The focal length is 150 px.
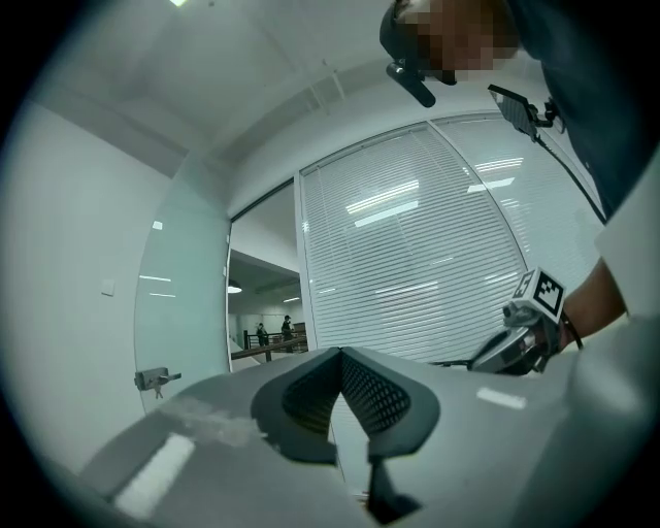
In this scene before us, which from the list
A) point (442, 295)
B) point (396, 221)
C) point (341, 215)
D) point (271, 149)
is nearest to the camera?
point (442, 295)

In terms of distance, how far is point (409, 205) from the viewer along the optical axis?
2.488 ft

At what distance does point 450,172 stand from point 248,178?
6.216ft

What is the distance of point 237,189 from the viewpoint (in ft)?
5.168

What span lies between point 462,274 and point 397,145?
3.052 ft

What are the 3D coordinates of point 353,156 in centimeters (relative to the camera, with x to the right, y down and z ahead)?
(16.1, -80.4, 101.0)

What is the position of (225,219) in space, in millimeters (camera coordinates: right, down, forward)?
(-1072, -462, 1366)

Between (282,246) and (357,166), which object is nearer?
(357,166)

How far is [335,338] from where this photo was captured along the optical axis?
737 mm

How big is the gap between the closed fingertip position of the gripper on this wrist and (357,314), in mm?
661

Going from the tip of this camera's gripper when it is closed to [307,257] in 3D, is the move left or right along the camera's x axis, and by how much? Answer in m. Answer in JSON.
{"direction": "left", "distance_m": 0.148}

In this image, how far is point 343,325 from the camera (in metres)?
0.742

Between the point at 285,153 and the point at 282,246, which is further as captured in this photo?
the point at 282,246

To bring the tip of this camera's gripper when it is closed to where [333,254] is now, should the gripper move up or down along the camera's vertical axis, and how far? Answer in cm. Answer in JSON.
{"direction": "up", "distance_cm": 11.2}

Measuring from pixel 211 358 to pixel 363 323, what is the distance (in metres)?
1.110

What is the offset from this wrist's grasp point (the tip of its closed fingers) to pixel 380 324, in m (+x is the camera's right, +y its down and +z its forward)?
(0.218, 0.224, 0.570)

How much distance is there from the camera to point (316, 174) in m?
1.108

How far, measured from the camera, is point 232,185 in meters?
1.691

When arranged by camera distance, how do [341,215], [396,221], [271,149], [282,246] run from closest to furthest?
[396,221]
[341,215]
[271,149]
[282,246]

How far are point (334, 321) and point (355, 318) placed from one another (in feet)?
0.355

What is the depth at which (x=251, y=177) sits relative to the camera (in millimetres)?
1498

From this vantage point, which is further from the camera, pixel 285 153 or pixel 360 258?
pixel 285 153

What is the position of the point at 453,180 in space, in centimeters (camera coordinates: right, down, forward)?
(68.1, -46.9, 67.7)

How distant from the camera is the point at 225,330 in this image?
3.733ft

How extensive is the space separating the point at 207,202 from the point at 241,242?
0.800m

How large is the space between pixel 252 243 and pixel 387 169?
6.092 ft

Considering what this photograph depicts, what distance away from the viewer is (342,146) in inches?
40.17
